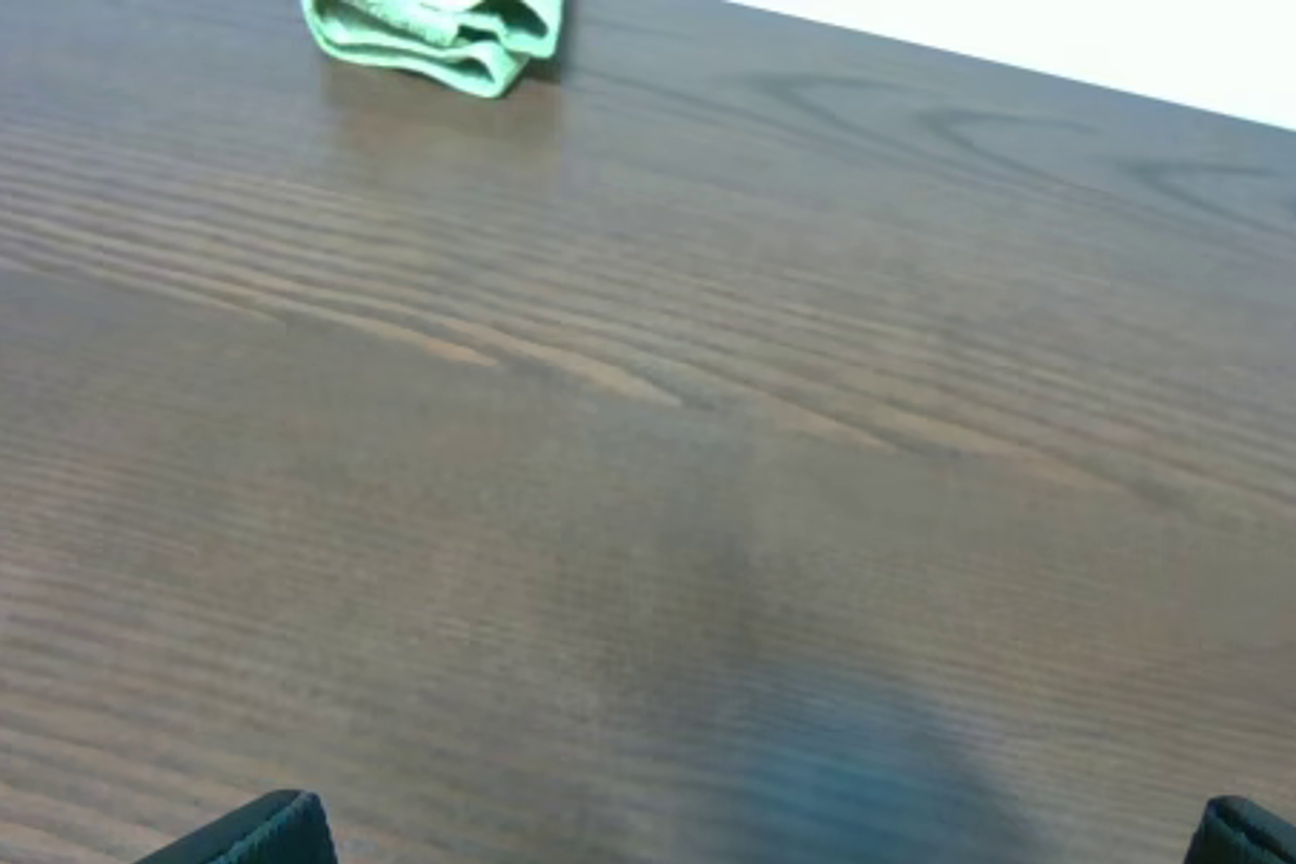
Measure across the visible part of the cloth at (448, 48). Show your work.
Actual size ≈ 10.6 cm
Edge pixels: (321, 48), (556, 48)
Size in the image = 556 − 321 = 235 px
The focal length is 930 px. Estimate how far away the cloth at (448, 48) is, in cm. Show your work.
Depth = focal length × actual size / size in the image = 930 × 10.6 / 235 = 41.9 cm
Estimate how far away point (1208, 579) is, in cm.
30.3
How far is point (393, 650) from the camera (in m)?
0.239
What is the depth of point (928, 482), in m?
0.311
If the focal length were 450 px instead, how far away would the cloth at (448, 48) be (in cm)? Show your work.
Depth = focal length × actual size / size in the image = 450 × 10.6 / 235 = 20.3 cm
